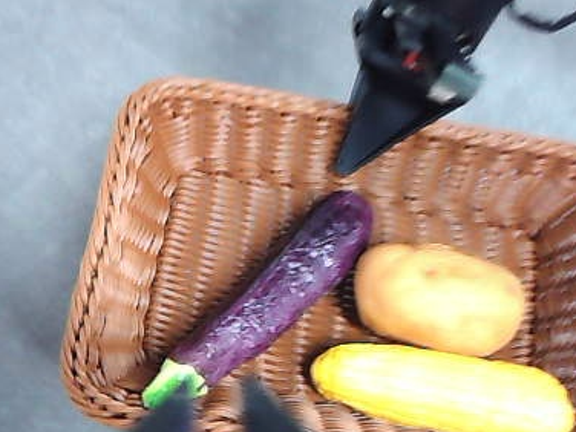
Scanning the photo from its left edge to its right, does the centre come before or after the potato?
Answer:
Before
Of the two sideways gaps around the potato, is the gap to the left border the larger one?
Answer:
Yes
